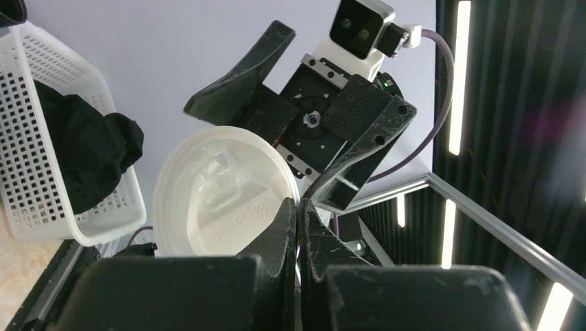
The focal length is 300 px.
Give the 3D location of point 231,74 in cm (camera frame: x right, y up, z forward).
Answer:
(-4.8, 6.6, 21.5)

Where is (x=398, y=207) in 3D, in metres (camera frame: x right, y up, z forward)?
(1.251, -0.528, 3.714)

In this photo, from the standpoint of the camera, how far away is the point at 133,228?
57.8 centimetres

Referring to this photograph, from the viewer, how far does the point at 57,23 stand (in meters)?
0.60

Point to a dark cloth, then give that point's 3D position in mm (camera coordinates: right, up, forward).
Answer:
(83,152), at (-341, 22, 471)

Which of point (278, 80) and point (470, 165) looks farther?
point (470, 165)

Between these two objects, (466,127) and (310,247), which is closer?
(310,247)

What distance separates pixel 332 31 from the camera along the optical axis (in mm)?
260

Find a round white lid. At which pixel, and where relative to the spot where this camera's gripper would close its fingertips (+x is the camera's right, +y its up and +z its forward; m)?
(221,200), offset (-0.041, 0.000, 0.012)

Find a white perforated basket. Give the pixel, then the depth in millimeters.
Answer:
[27,89], 401 millimeters

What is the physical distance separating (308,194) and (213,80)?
0.63 meters

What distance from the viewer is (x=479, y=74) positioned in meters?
2.10

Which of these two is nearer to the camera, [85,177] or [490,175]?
[85,177]

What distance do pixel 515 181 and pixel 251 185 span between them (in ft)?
8.23

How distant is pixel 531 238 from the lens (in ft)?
6.95

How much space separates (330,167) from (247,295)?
0.520 ft

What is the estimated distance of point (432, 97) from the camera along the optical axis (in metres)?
0.88

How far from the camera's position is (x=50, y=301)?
0.46 m

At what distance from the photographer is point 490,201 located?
236.3 cm

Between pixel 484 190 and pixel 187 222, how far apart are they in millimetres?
2749
